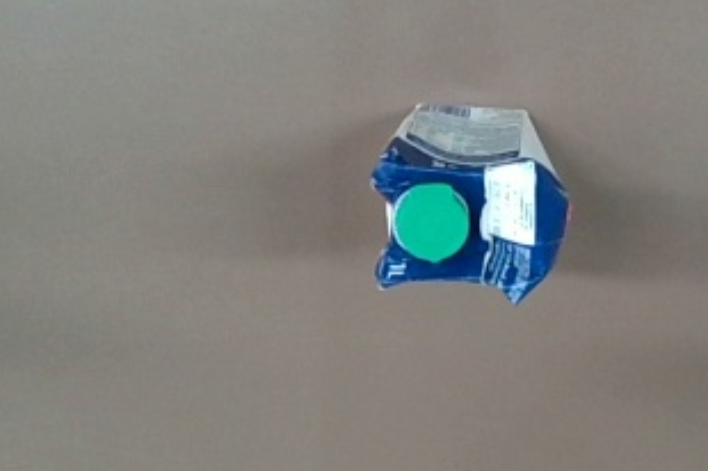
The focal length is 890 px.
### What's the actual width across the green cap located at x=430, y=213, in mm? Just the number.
32

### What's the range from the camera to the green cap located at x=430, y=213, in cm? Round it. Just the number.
38

